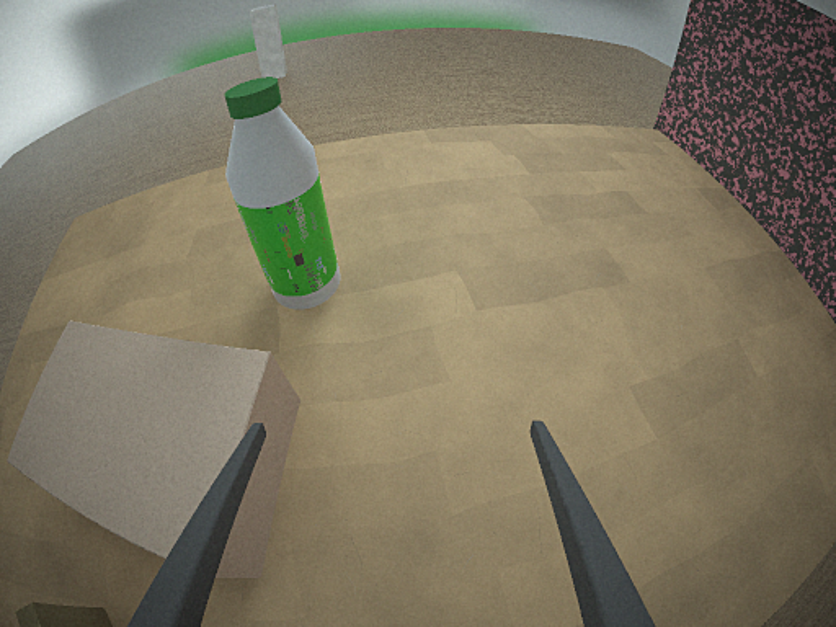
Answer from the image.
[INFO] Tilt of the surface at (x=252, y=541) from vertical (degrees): 0
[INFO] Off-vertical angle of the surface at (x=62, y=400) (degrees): 90
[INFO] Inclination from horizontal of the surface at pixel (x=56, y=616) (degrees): 90
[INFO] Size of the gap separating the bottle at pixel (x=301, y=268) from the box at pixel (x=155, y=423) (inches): 2.8
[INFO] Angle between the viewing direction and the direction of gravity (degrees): 37
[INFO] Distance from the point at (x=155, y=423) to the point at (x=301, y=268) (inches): 5.3
